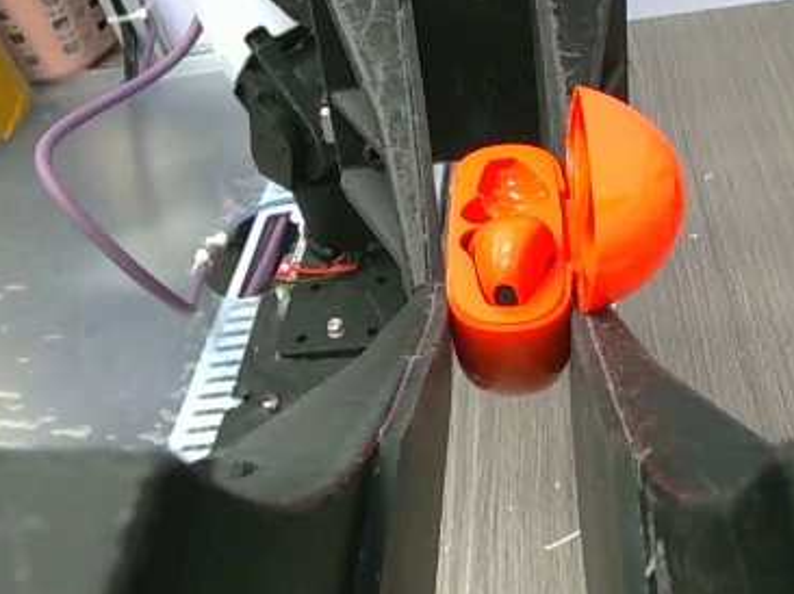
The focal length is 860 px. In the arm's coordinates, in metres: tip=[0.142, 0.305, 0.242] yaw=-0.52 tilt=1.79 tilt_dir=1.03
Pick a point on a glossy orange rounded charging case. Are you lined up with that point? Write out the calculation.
Glossy orange rounded charging case: pixel (547, 237)
Spot straight below the gripper: (511, 311)
Gap right in the image ≈ 0.008 m
Gap up in the image ≈ 0.000 m
Image right, in the arm's axes = (cos(yaw), sin(yaw)) = (cos(-0.52), sin(-0.52)) = (0.868, -0.497)
Image up, in the arm's axes = (-sin(yaw), cos(yaw)) = (0.497, 0.868)
Move = gap right × image right + gap up × image up = 0.008 × (0.868, -0.497) + 0.000 × (0.497, 0.868) = (0.007, -0.004) m
Goal = tip + move = (0.142, 0.305) + (0.007, -0.004) = (0.149, 0.301) m
Distance to move = √(0.007² + (-0.004)²) = 0.008 m
Lined up (within 0.02 m)? 0.008 < 0.02, so yes
